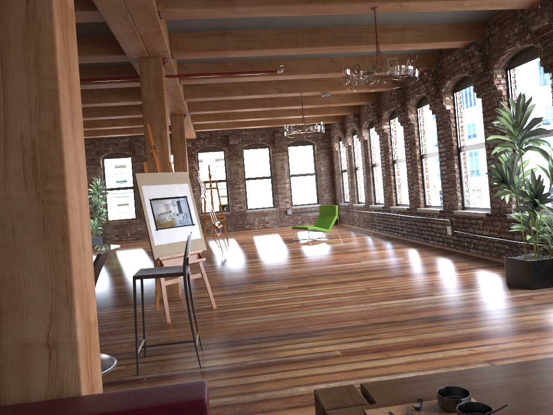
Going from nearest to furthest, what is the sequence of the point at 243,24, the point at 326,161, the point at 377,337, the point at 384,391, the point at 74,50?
the point at 384,391, the point at 74,50, the point at 377,337, the point at 243,24, the point at 326,161

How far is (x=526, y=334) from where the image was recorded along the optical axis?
12.1 feet

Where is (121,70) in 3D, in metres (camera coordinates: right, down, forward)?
(-2.42, -1.80, 7.49)

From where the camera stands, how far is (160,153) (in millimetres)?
6104

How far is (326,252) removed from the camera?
923 centimetres

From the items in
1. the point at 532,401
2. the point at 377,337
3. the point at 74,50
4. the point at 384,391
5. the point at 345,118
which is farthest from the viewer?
the point at 345,118

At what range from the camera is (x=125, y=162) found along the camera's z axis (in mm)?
15184

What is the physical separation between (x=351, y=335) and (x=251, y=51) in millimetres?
3925

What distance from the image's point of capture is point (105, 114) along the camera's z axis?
33.7 ft

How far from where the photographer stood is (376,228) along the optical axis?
12.0 m

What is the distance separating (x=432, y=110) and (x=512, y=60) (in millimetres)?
2142

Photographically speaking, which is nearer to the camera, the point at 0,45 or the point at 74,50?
the point at 0,45

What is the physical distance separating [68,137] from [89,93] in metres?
7.66

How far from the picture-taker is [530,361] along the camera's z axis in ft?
5.88

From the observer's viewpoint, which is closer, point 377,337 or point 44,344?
point 44,344

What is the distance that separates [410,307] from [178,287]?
9.53ft

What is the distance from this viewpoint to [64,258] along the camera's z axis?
1.74 metres

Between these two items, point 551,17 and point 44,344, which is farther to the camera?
point 551,17

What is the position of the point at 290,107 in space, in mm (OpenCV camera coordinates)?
(326, -1777, 10890)

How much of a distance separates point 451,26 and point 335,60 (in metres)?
1.95

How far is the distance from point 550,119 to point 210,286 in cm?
488

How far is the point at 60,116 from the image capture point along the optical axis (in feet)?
5.74

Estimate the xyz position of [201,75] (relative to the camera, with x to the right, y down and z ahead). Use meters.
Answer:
(-1.10, -1.60, 7.01)
